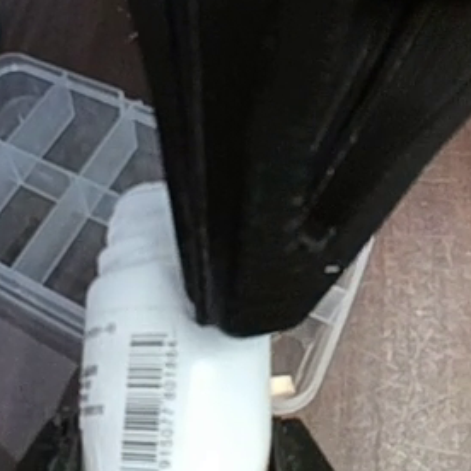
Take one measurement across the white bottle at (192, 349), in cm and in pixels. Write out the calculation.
Actual span ≈ 2.9 cm
Edge pixels: (84, 349), (268, 349)
Span in pixels = 268 - 84 = 184 px
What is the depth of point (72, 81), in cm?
18.1
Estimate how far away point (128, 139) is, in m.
0.171
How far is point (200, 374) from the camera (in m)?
0.079
